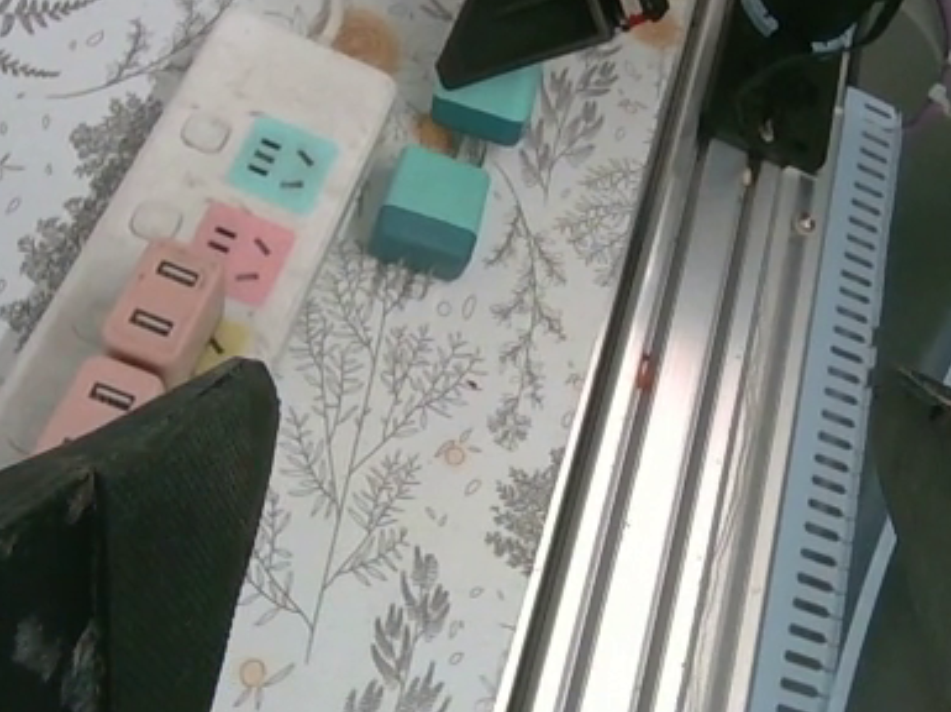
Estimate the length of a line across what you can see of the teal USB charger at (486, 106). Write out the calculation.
Real span ~ 4.4 cm
Edge pixels: (433, 106), (534, 106)
Span in the image = 534 - 433 = 101 px
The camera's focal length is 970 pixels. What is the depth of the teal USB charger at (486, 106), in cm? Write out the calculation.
Distance from the camera = focal length * real span / span in the image = 970 * 4.4 / 101 = 42.3 cm
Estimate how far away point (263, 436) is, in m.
0.143
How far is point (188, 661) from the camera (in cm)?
11.7
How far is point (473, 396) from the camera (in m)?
0.403
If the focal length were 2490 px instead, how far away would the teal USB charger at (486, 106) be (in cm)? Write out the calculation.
Distance from the camera = focal length * real span / span in the image = 2490 * 4.4 / 101 = 108.5 cm
